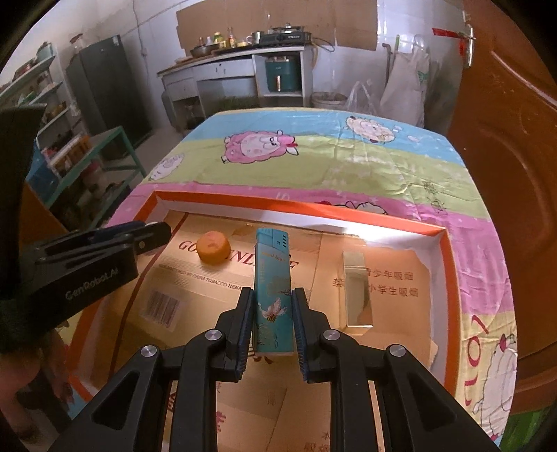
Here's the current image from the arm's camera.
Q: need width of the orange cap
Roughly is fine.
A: 3 centimeters
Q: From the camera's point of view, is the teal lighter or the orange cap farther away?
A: the orange cap
